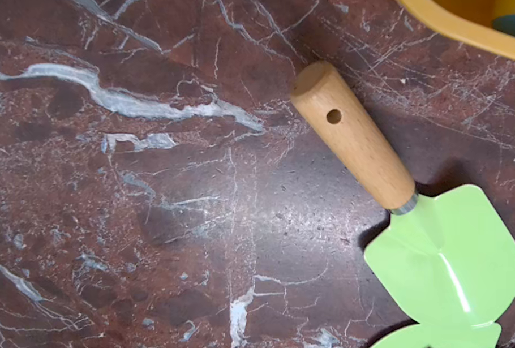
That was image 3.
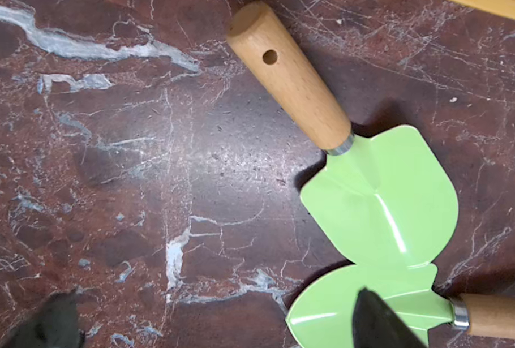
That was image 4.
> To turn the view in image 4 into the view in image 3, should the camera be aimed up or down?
up
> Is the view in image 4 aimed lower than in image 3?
yes
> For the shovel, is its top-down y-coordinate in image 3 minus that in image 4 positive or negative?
positive
